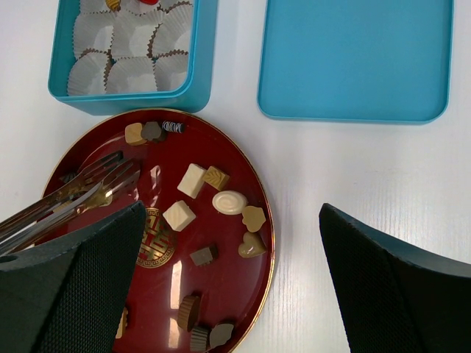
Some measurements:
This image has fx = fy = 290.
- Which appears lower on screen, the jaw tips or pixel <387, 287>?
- Pixel <387, 287>
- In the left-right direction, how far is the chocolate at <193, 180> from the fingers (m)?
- Left by 0.05 metres
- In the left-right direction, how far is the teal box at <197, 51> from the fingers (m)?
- Left by 0.04 metres
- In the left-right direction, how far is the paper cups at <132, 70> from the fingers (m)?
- Left by 0.13 metres
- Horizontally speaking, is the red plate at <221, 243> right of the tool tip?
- No
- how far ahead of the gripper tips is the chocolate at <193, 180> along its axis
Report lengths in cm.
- Around 12 centimetres
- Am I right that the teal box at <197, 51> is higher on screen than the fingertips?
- Yes
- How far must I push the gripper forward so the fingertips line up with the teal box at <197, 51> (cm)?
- Around 21 centimetres
